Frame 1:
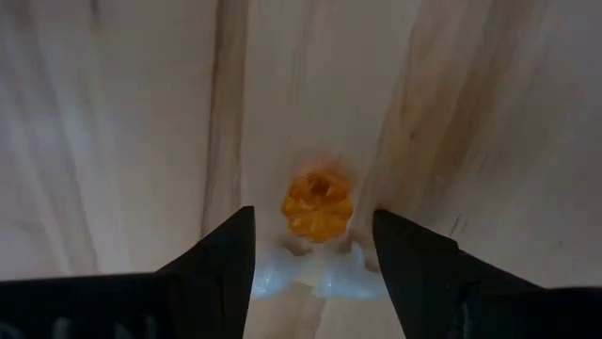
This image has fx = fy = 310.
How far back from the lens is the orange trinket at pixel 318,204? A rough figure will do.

approx. 4 inches

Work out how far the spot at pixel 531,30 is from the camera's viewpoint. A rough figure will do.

approx. 3 inches

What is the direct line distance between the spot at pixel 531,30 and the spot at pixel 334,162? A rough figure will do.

approx. 2 inches

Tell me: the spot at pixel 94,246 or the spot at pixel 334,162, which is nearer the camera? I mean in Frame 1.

the spot at pixel 334,162

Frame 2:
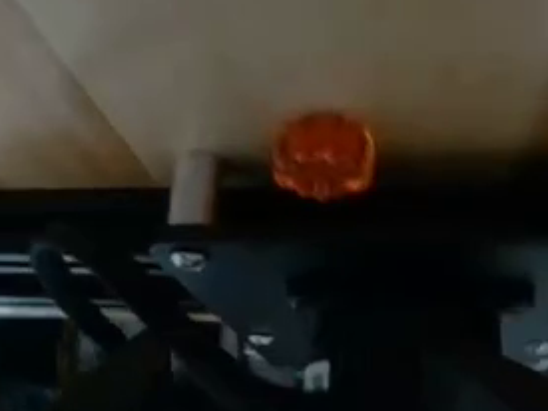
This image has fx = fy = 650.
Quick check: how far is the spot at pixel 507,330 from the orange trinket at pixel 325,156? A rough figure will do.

approx. 3 inches

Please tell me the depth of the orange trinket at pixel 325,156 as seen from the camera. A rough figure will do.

approx. 5 inches

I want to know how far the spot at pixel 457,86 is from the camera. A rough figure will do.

approx. 5 inches

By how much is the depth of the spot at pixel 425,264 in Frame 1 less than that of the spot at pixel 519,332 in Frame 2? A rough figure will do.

4 inches

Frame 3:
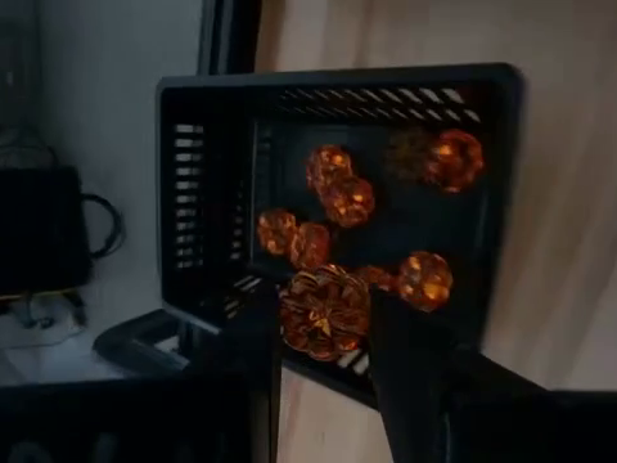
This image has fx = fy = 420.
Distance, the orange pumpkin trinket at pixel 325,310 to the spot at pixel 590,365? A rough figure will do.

approx. 4 inches

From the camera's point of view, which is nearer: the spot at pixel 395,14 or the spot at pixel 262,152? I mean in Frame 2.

the spot at pixel 395,14

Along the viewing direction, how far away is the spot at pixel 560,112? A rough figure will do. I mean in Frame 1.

approx. 3 inches

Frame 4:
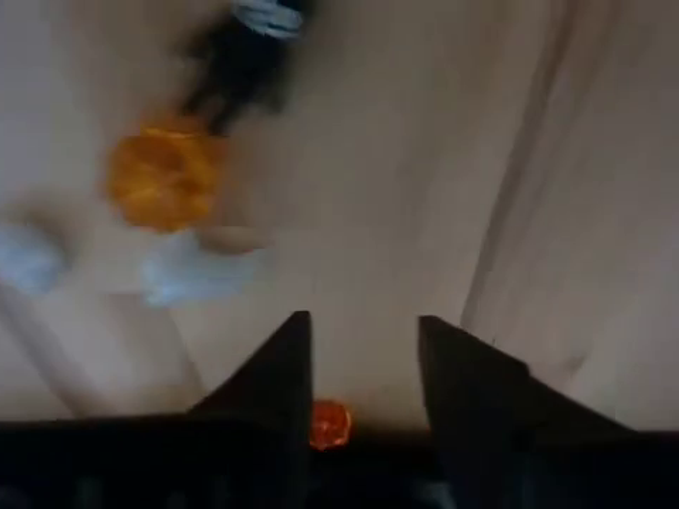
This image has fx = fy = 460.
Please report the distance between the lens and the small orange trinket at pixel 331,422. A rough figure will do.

approx. 7 inches

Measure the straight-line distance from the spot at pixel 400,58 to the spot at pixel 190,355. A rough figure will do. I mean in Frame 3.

approx. 8 inches

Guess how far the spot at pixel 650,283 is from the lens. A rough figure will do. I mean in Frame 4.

approx. 5 inches

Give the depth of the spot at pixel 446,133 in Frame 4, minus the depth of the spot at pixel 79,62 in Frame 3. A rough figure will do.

-70 inches

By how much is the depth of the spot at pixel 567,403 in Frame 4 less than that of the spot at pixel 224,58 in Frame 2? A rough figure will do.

2 inches

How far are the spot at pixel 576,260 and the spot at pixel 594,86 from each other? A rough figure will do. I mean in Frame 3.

approx. 2 inches

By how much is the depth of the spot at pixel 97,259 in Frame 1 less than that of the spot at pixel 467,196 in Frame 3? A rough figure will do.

1 inch

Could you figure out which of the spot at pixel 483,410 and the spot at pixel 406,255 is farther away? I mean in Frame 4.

the spot at pixel 406,255

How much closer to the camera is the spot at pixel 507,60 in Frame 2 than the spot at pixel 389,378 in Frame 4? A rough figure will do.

2 inches

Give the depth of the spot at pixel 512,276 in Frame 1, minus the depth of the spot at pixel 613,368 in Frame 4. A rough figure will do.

-3 inches

